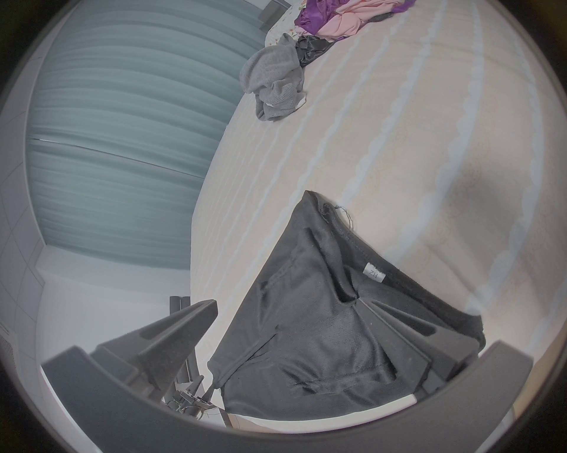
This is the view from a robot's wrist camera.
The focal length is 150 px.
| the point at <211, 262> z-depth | 51.3 centimetres |
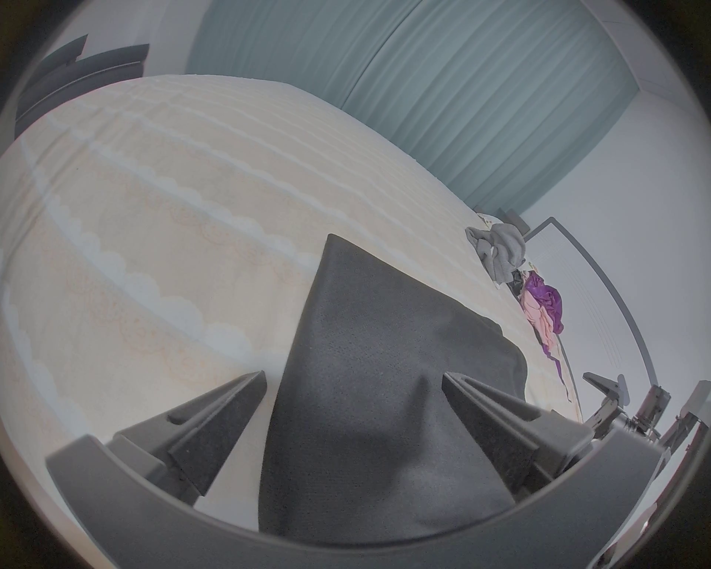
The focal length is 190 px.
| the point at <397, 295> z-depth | 15.1 centimetres |
